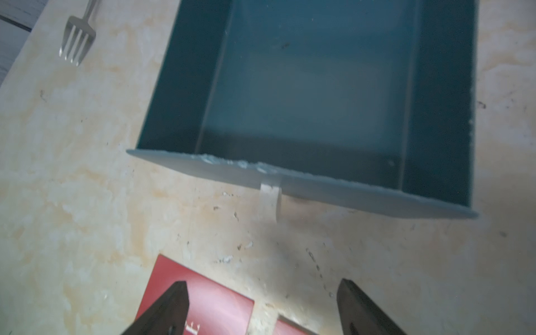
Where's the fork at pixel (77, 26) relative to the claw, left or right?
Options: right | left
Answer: left
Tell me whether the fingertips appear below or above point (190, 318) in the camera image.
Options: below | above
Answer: above
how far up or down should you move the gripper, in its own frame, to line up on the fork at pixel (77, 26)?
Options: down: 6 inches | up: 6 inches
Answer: up: 6 inches
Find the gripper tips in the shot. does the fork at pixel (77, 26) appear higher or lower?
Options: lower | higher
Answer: higher
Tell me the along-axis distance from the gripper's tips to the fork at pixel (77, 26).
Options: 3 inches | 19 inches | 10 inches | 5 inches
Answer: 10 inches
